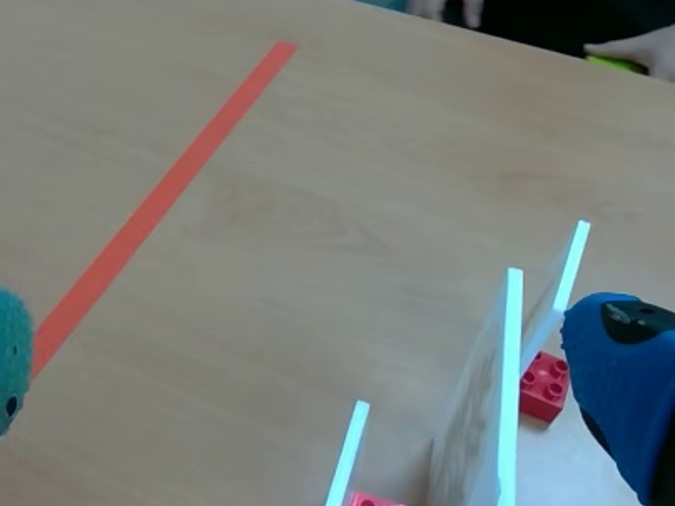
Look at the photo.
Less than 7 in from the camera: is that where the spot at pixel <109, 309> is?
no

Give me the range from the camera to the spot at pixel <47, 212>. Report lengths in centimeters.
45.5 cm

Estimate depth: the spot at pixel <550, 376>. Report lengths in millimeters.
373 mm

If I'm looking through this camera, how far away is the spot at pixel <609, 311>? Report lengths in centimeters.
10.3 cm

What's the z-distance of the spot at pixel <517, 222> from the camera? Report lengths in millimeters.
466 mm

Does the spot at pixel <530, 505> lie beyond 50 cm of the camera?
no

